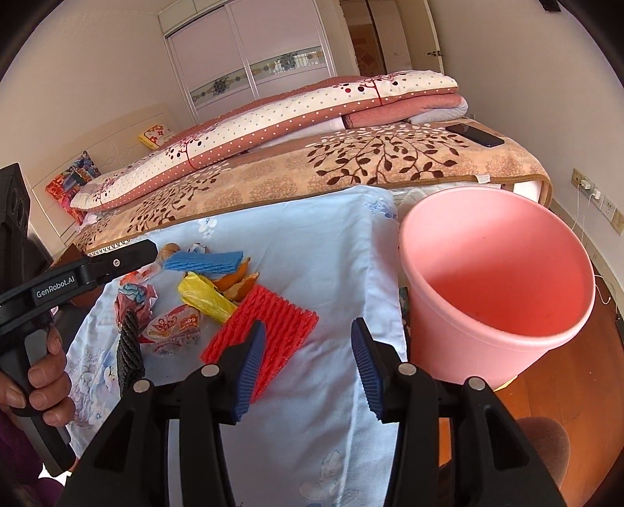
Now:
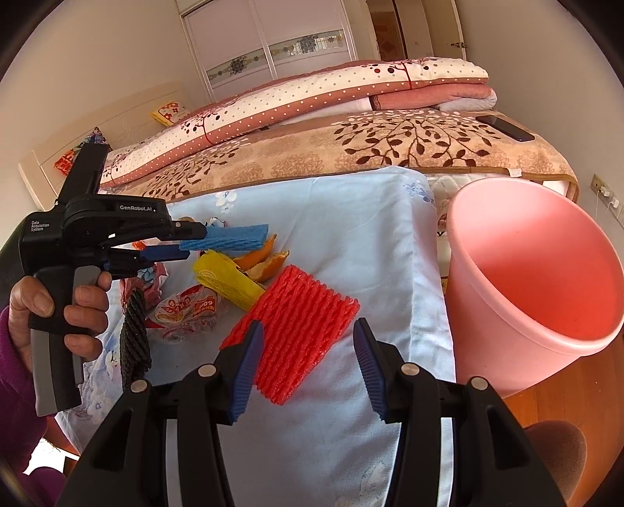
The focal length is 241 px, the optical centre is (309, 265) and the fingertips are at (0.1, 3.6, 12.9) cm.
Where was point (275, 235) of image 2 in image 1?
[249, 258]
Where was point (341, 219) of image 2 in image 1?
[308, 240]
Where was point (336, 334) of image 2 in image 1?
[297, 342]
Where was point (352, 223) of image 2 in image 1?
[318, 243]
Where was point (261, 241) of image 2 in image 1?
[235, 265]
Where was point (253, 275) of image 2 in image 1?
[230, 295]
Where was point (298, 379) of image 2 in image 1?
[265, 381]
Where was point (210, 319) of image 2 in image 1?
[194, 334]
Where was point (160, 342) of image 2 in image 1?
[152, 355]
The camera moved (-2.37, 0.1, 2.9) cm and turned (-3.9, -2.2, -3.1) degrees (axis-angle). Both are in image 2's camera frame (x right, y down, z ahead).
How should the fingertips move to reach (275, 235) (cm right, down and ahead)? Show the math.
Match in image 1: (249, 258)
Lens distortion: small
With the camera's turn undone = (249, 258) rotated by (3.9, 2.2, 3.1) degrees = (259, 239)
Shift in x = 259 - 275 = -16 px
Pixels from centre = 259 - 309 = -50 px
Depth = (focal length · move right - pixels from centre · move ahead) / shift = (241 · (-2.37) - (-50) · 2.9) / (-16) = (-571.17 - (-145)) / (-16) = -426.17 / (-16) = 26.6 cm
Right of the camera = (x - centre x) · depth / focal length = (275 - 309) · 26.6 / 241 = -3.8 cm
Down from the camera = (y - centre y) · depth / focal length = (235 - 265) · 26.6 / 241 = -3.3 cm
From the fingertips = (right, down, depth) - fingertips = (-3.8, -3.3, 26.6) - (0.1, 3.6, 12.9) = (-3.9, -6.9, 13.7) cm
Between the fingers? no
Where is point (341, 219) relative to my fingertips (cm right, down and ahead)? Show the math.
Match in image 1: (308, 240)
Lens distortion: small
With the camera's turn undone = (308, 240) rotated by (3.9, 2.2, 3.1) degrees = (319, 223)
Shift in x = 319 - 341 = -22 px
Pixels from centre = 319 - 309 = 10 px
Depth = (focal length · move right - pixels from centre · move ahead) / shift = (241 · (-2.37) - 10 · 2.9) / (-22) = (-571.17 - 29) / (-22) = -600.17 / (-22) = 27.3 cm
Right of the camera = (x - centre x) · depth / focal length = (341 - 309) · 27.3 / 241 = 3.6 cm
Down from the camera = (y - centre y) · depth / focal length = (219 - 265) · 27.3 / 241 = -5.2 cm
From the fingertips = (right, down, depth) - fingertips = (3.6, -5.2, 27.3) - (0.1, 3.6, 12.9) = (3.5, -8.8, 14.4) cm
Between the fingers? no
